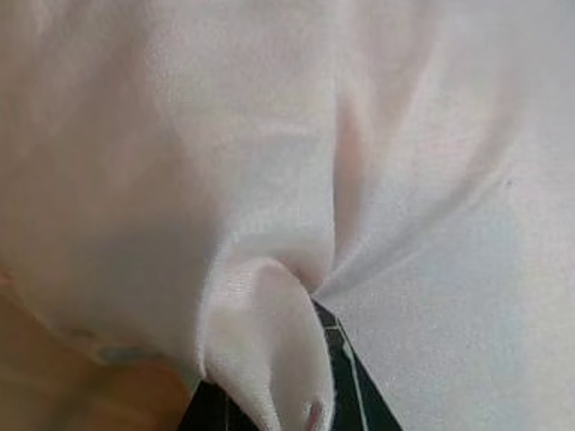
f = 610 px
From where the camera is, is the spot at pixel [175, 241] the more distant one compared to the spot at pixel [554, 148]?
no

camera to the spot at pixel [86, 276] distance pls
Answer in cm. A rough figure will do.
8 centimetres

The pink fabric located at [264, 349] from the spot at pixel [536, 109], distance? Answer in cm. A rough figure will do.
10 centimetres

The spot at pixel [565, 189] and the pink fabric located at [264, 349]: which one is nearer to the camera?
the pink fabric located at [264, 349]

